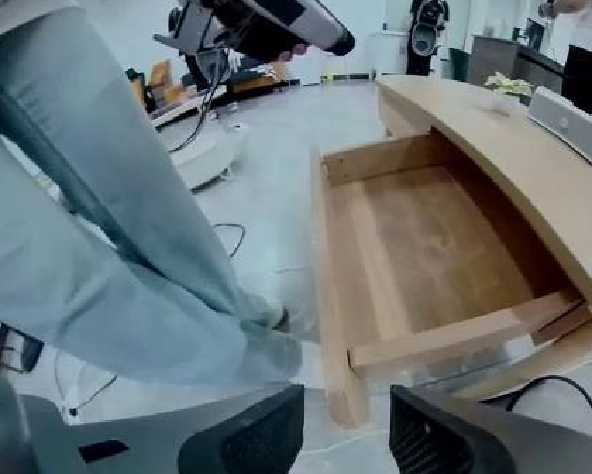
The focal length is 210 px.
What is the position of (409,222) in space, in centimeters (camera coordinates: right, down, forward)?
(16.4, -2.7, 28.7)

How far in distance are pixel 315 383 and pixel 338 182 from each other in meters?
0.442

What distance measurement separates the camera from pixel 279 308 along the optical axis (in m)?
0.578

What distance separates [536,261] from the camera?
0.540 ft

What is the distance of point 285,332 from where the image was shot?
1.818ft

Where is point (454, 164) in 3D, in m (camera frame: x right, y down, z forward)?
(0.289, -0.154, 0.336)

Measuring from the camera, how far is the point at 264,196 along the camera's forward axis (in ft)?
3.392

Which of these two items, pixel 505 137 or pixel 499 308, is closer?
pixel 499 308

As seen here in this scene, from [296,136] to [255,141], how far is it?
0.996ft

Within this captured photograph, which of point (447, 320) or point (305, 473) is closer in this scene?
point (447, 320)

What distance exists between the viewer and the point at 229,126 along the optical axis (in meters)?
2.091

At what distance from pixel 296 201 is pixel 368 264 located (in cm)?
72.6

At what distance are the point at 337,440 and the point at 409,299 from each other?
40.8cm

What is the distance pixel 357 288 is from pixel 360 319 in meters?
0.041

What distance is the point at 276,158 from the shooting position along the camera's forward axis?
4.273 ft

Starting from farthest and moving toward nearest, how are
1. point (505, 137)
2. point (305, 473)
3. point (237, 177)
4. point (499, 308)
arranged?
point (237, 177) → point (305, 473) → point (505, 137) → point (499, 308)

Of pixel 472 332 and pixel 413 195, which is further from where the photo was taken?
pixel 413 195

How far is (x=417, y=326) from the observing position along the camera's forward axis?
7.47 inches

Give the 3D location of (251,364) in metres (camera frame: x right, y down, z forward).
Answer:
(-0.089, 0.225, 0.343)

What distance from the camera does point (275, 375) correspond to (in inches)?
15.05

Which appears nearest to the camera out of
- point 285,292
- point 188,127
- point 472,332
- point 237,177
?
point 472,332

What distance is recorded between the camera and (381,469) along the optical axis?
263mm

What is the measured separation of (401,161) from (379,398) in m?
0.523
